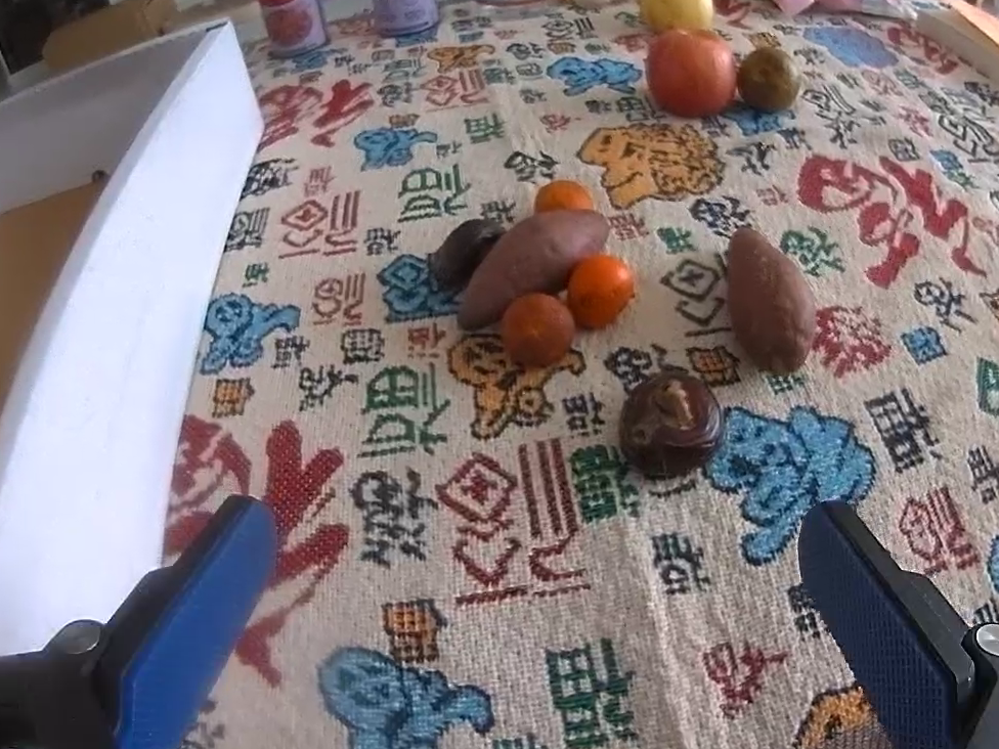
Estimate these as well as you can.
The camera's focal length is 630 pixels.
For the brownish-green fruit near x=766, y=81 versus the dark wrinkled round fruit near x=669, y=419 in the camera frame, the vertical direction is up.
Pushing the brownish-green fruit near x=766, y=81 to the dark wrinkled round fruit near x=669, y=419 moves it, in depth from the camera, closer
